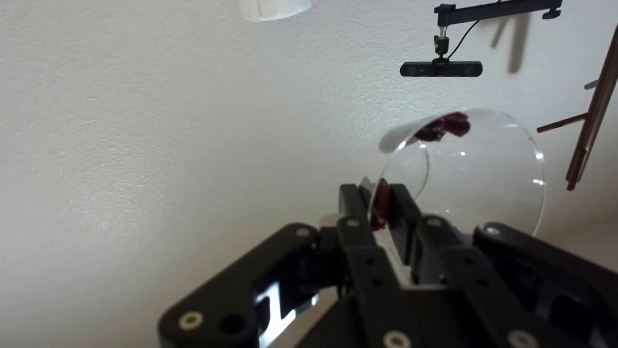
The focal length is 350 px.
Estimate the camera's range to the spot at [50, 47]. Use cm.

80.9 cm.

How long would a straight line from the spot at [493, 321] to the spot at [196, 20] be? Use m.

0.905 m.

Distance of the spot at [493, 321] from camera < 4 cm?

No.

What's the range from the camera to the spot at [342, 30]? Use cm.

90.1 cm.

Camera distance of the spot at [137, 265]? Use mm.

1125 mm.

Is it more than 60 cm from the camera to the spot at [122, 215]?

Yes.

